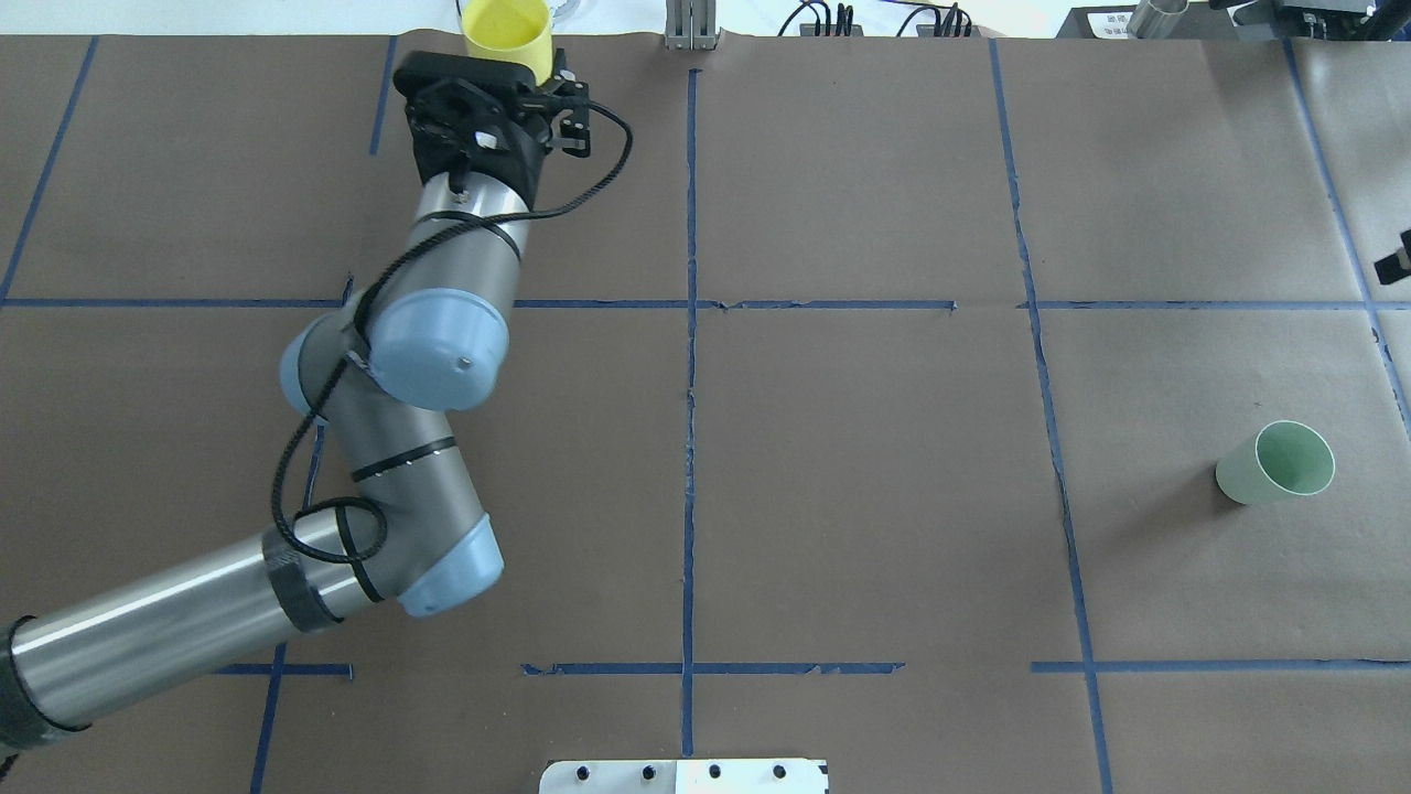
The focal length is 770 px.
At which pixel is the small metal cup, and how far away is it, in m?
(1151, 19), 1.074 m
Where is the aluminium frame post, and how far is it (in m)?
(690, 24), 0.993 m
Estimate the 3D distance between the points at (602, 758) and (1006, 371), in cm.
58.8
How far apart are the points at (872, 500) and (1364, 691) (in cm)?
50.8
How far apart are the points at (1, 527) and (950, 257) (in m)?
1.070
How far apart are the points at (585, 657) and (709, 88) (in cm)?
71.8
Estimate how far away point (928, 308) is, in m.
0.898
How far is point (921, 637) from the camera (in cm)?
76.7
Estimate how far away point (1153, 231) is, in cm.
93.8
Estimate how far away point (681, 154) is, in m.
0.973
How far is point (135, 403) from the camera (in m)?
0.852
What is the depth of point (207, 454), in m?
0.826
